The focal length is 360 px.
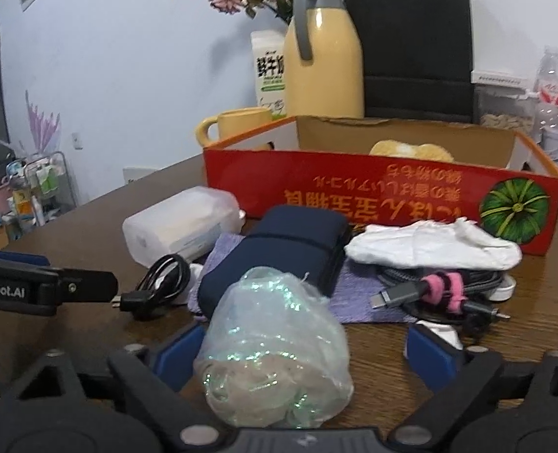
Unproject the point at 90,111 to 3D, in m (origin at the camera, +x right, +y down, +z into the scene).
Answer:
(-0.817, -0.499, 1.359)

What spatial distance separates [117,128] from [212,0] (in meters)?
0.84

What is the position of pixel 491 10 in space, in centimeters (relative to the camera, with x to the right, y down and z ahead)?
(41.5, -44.6, 54.3)

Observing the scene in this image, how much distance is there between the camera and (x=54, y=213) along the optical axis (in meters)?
1.69

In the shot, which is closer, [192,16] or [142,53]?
[192,16]

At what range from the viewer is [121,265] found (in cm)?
29.8

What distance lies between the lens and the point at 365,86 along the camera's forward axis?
0.66 meters

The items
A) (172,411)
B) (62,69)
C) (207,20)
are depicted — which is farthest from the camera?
(62,69)

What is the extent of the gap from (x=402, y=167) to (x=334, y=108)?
34.0cm

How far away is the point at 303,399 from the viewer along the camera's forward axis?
107 mm

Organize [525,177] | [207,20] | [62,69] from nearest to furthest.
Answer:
[525,177], [207,20], [62,69]

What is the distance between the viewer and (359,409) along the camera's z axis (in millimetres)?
148

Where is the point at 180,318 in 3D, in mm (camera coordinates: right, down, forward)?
(-64, 58, 223)

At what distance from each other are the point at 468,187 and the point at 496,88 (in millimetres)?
385

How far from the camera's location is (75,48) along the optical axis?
1.27m

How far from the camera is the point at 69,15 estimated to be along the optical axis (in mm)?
1222

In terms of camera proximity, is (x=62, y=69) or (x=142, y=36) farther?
(x=62, y=69)

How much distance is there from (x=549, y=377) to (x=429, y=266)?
13.9 cm

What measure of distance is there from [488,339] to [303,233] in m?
0.14

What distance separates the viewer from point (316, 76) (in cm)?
55.4

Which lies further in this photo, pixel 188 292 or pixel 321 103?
pixel 321 103

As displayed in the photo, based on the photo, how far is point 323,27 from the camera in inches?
20.71

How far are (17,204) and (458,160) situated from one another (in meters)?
2.22
